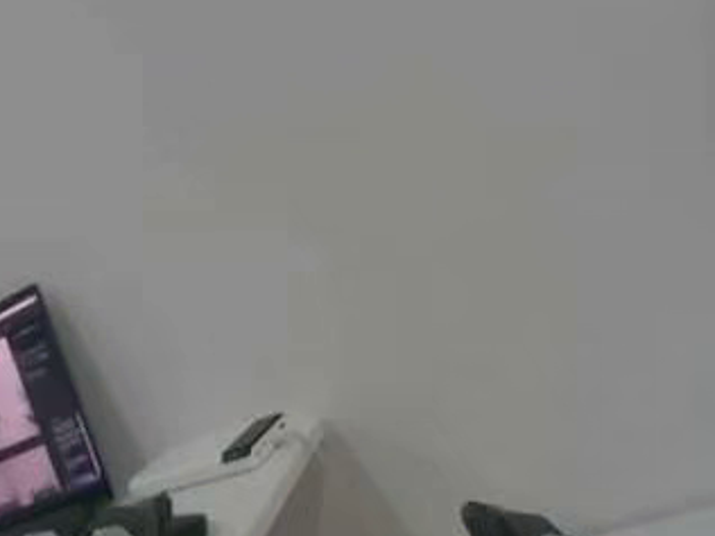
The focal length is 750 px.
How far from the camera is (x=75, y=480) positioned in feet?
2.63

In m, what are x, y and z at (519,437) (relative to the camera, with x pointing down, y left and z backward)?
(0.162, -0.152, -0.714)

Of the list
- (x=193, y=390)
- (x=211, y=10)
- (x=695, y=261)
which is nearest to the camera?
(x=695, y=261)

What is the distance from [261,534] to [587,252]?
36.9 centimetres

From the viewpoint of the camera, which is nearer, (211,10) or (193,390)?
(211,10)

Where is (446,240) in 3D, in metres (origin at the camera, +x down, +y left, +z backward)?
(-0.023, -0.080, -0.705)

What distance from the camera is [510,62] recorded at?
2.203 ft

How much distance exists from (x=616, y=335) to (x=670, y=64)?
0.23 m

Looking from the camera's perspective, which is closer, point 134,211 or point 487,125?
point 487,125

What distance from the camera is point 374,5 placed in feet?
2.28

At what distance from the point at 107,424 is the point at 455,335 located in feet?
1.36

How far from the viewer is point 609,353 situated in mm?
683

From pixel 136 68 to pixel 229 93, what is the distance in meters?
0.11

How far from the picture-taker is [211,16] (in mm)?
733

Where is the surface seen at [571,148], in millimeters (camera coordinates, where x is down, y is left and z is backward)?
(-100, -180, -668)

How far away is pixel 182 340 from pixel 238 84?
0.888 ft

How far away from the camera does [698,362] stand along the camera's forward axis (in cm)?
66.6

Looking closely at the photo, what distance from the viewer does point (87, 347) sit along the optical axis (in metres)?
0.82

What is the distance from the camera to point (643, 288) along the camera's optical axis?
669 mm

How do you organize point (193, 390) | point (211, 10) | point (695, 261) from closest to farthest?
1. point (695, 261)
2. point (211, 10)
3. point (193, 390)

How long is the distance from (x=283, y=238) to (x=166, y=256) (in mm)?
135

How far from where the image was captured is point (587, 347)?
68.7 centimetres

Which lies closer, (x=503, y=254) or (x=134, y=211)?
(x=503, y=254)
